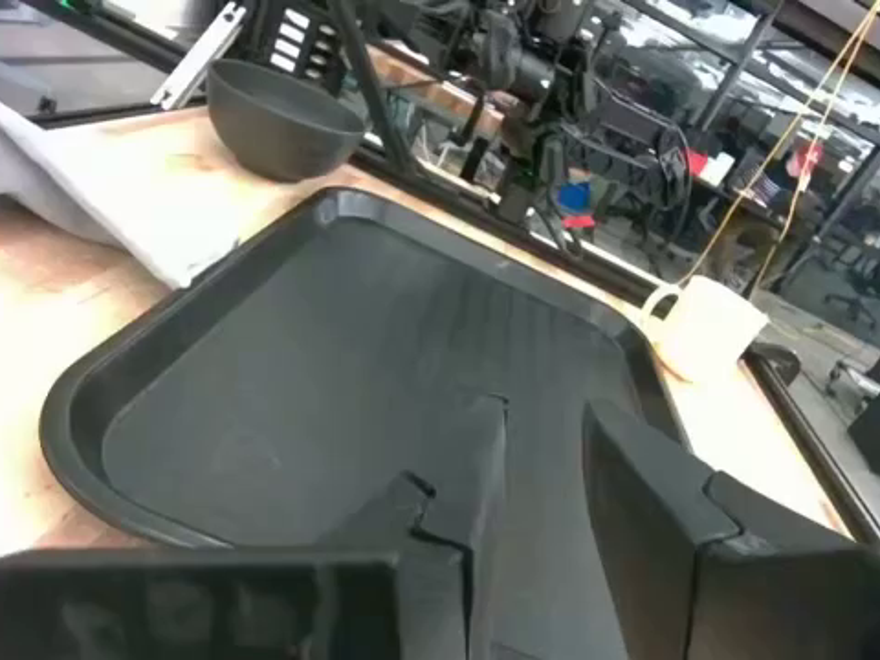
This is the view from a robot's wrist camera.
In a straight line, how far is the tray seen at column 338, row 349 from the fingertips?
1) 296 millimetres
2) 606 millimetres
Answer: 1
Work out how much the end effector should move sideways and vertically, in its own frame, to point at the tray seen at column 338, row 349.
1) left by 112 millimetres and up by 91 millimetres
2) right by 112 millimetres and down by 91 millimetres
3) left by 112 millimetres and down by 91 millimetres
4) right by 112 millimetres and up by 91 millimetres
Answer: 3
